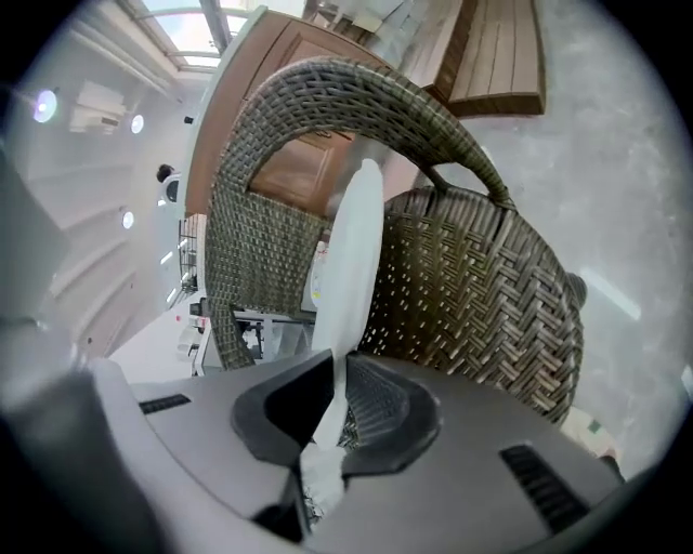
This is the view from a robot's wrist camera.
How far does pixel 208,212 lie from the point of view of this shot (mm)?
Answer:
291 mm.
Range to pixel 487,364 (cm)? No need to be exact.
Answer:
Maybe 9 cm.
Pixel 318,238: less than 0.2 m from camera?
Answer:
No
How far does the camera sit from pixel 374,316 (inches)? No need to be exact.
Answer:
9 in or so.
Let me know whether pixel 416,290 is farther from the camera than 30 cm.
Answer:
No
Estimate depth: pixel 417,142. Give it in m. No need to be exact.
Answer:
Somewhere near 0.11 m.
